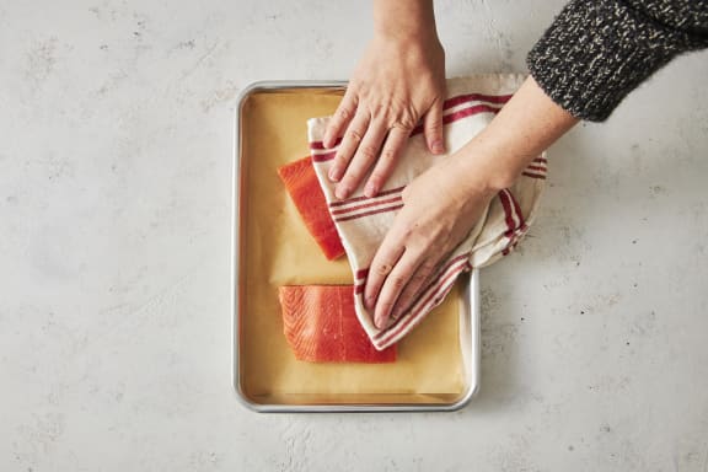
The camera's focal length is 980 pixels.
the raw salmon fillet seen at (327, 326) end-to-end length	12.9 cm
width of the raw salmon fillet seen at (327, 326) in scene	8.5 cm
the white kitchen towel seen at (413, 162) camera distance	95.9 cm
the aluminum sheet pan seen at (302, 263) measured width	24.8 cm
